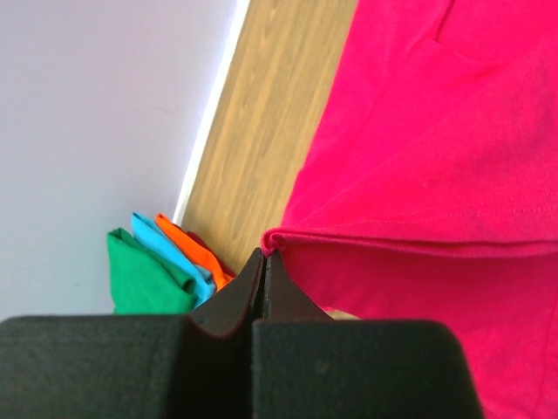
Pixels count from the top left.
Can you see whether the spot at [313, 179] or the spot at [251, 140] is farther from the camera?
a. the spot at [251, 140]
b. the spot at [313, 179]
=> a
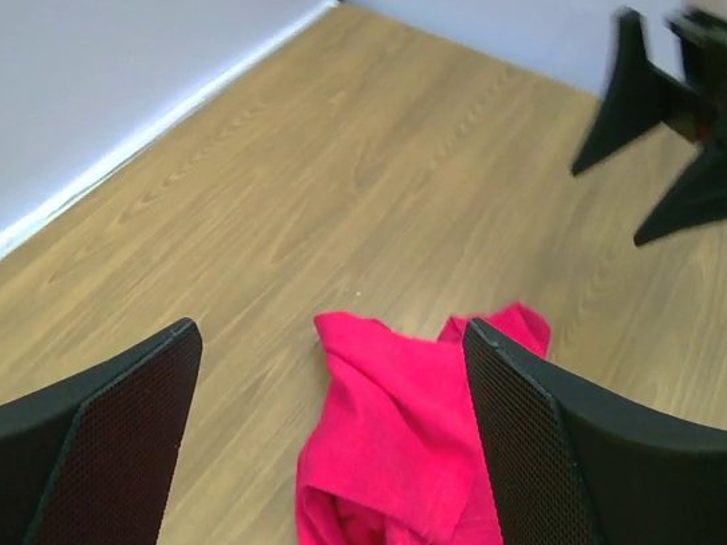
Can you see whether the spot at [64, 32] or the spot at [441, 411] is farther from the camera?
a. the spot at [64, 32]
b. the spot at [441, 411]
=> a
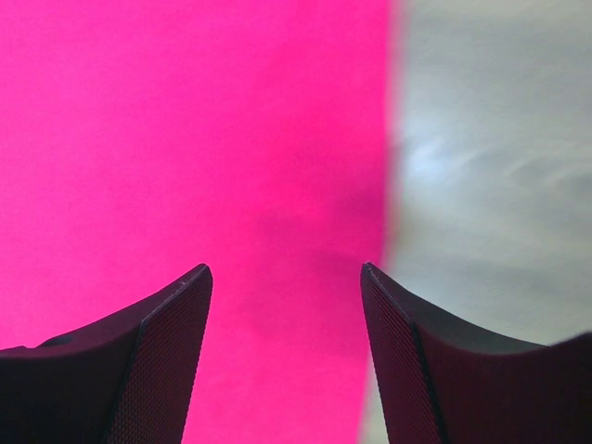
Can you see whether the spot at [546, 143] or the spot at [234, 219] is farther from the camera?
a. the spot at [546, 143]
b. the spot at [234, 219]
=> b
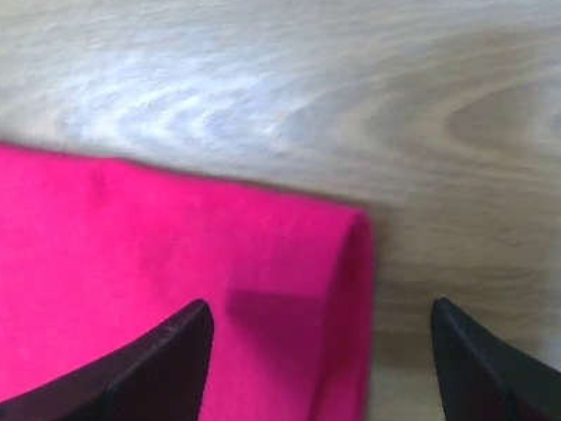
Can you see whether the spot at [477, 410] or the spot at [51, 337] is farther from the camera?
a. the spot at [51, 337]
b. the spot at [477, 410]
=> a
